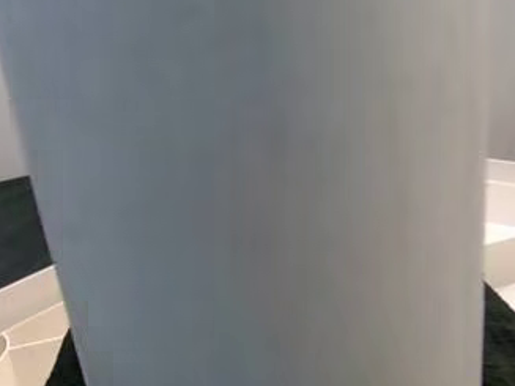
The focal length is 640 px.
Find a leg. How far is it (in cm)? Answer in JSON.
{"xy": [246, 215], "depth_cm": 5.7}
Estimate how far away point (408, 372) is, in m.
0.06
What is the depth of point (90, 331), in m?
0.06
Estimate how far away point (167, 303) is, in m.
0.06
